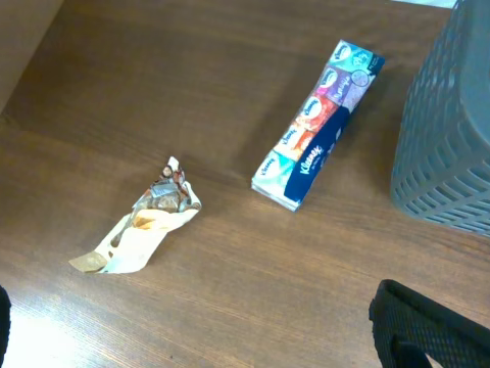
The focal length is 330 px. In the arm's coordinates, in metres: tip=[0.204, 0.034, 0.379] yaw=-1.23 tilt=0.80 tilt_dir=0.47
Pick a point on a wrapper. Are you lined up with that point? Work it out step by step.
Wrapper: at (167, 205)
Going straight down, the gripper lands at: (239, 300)
Gap right in the image ≈ -0.092 m
Gap up in the image ≈ 0.120 m
Image right, in the arm's axes = (cos(yaw), sin(yaw)) = (cos(-1.23), sin(-1.23)) = (0.334, -0.942)
Image up, in the arm's axes = (-sin(yaw), cos(yaw)) = (0.942, 0.334)
Move = gap right * image right + gap up * image up = -0.092 * (0.334, -0.942) + 0.120 * (0.942, 0.334) = (0.082, 0.127) m
New position = tip + move = (0.204, 0.034) + (0.082, 0.127) = (0.286, 0.161) m
Length of the move = sqrt(0.082^2 + 0.127^2) = 0.151 m
Lined up (within 0.02 m)? 0.151 >= 0.02, so no
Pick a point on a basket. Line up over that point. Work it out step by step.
Basket: at (462, 164)
Going straight down, the gripper lands at: (239, 300)
Gap right in the image ≈ 0.189 m
Gap up in the image ≈ 0.106 m
Image right, in the arm's axes = (cos(yaw), sin(yaw)) = (cos(-1.23), sin(-1.23)) = (0.334, -0.942)
Image up, in the arm's axes = (-sin(yaw), cos(yaw)) = (0.942, 0.334)
Move = gap right * image right + gap up * image up = 0.189 * (0.334, -0.942) + 0.106 * (0.942, 0.334) = (0.163, -0.143) m
New position = tip + move = (0.204, 0.034) + (0.163, -0.143) = (0.367, -0.109) m
Length of the move = sqrt(0.163^2 + (-0.143)^2) = 0.217 m
Lined up before moving (within 0.02 m)? 0.217 >= 0.02, so no
